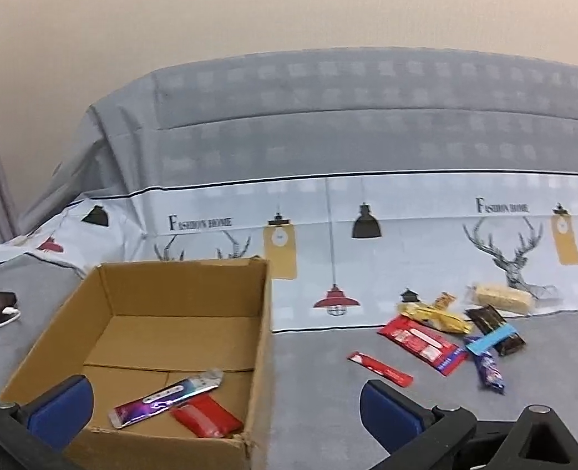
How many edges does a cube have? 12 edges
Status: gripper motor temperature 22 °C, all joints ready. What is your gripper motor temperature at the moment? 22 °C
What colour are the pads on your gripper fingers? The pads on my gripper fingers are dark blue.
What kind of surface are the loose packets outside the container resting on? They are resting on a surface covered with a grey and white printed cloth.
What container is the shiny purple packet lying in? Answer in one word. Box
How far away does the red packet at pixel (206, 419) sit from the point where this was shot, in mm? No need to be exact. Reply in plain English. 439 mm or so.
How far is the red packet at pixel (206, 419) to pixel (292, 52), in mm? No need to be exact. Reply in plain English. That's roughly 689 mm.
